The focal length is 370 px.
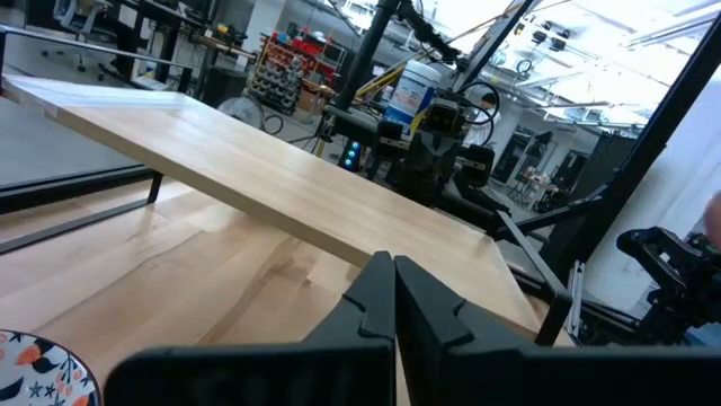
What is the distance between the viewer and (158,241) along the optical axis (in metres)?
0.431

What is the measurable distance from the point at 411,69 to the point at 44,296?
1.140 metres

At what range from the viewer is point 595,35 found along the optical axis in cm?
378.6

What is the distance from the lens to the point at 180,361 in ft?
0.116

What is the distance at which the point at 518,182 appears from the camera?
389.9 cm

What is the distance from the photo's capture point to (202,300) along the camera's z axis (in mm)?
378

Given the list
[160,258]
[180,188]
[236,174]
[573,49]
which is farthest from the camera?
[573,49]

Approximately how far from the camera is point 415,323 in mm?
78

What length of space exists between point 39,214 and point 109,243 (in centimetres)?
8.2

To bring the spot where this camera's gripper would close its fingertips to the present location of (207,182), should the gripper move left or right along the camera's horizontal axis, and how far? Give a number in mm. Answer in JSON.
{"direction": "left", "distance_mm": 125}

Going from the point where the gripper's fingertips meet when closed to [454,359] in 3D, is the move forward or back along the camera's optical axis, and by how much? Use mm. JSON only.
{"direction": "back", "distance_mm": 52}

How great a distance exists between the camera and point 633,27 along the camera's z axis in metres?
3.637

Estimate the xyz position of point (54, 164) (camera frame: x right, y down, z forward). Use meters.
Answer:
(-0.407, -0.056, 0.475)

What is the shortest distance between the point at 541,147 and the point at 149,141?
13.573ft

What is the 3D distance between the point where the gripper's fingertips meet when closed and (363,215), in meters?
0.226

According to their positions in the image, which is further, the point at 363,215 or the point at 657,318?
the point at 657,318

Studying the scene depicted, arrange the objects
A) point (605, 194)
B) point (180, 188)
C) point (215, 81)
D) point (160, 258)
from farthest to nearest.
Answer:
1. point (215, 81)
2. point (605, 194)
3. point (180, 188)
4. point (160, 258)

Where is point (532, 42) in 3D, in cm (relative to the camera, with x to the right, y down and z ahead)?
(181.9, -177.2, 390.6)

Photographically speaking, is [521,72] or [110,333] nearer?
[110,333]

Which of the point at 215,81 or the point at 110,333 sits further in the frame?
the point at 215,81

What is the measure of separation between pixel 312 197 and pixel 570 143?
4152 mm

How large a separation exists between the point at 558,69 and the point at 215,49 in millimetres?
3543

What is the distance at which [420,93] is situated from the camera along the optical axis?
3.965 feet

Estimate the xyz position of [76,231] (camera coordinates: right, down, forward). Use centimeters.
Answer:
(-31.5, 2.7, 39.5)

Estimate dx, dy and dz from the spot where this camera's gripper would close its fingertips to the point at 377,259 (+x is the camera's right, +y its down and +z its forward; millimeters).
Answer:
(-6, -4, -8)

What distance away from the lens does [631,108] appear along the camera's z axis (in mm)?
3761

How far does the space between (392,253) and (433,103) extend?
35.0 cm
